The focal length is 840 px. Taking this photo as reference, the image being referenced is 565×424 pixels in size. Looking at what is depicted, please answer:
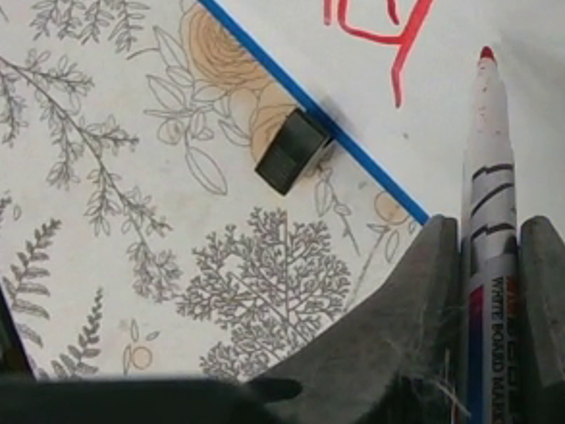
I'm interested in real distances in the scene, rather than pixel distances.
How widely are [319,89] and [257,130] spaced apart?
0.042 m

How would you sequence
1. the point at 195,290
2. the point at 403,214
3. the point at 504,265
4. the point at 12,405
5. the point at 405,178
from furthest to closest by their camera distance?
the point at 195,290 → the point at 403,214 → the point at 405,178 → the point at 504,265 → the point at 12,405

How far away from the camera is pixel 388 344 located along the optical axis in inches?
3.55

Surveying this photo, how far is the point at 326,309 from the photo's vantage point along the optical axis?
0.294 m

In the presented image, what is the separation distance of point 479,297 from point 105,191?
21.0 cm

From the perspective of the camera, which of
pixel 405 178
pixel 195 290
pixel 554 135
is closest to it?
pixel 554 135

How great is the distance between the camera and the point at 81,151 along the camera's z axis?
318mm

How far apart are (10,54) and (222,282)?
0.368ft

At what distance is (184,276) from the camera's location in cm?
30.9

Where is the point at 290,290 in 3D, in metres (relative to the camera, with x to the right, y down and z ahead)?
(0.004, 0.026, 0.297)

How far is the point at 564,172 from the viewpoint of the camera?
202 mm

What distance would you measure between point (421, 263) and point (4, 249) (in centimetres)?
24.0

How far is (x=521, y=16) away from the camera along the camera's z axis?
18.2 cm

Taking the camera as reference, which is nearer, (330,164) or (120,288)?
(330,164)

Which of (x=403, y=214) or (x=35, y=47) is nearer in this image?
(x=403, y=214)

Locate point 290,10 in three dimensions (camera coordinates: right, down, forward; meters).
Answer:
(0.002, -0.059, 0.249)

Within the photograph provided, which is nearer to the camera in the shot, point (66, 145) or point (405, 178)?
point (405, 178)

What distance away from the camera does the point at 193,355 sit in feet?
1.014

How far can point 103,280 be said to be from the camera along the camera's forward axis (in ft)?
1.043

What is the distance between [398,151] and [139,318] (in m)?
0.117

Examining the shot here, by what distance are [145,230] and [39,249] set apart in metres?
0.039

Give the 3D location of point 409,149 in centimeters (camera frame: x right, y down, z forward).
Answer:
(3.7, -1.8, 24.6)

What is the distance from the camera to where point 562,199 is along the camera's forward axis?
0.685 ft
